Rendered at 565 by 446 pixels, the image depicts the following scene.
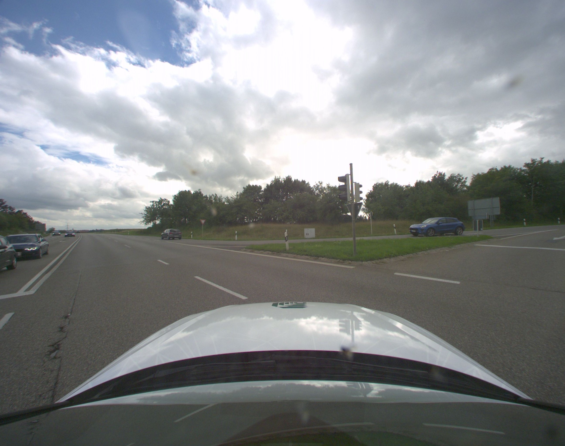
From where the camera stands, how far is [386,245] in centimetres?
1078

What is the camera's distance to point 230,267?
304 inches

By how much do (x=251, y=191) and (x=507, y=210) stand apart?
4928 centimetres

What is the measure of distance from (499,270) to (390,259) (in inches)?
119

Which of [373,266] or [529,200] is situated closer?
[373,266]

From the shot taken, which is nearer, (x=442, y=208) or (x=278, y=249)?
(x=278, y=249)

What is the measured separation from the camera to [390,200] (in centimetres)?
4159

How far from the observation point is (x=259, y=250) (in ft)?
40.3

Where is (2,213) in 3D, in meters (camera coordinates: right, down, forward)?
(-65.32, -1.95, 48.62)

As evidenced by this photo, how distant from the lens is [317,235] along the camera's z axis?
25.9 m

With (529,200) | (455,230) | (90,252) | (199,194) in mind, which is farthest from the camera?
(199,194)

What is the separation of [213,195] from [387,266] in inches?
2211

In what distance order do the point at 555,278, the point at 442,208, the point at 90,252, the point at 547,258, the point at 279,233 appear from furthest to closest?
the point at 442,208, the point at 279,233, the point at 90,252, the point at 547,258, the point at 555,278

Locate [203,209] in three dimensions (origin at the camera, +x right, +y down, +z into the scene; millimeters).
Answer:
(-19948, -2924, 50596)

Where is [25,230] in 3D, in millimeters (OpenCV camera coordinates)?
(-82129, 2748, 66422)

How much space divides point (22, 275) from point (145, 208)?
202 feet

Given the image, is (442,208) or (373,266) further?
(442,208)

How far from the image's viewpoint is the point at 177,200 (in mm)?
50502

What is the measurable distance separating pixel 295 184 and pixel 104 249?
129 ft

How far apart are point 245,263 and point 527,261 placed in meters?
9.72

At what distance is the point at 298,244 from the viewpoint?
507 inches

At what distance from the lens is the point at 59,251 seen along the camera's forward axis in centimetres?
1600

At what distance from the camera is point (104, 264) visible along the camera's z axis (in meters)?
9.43
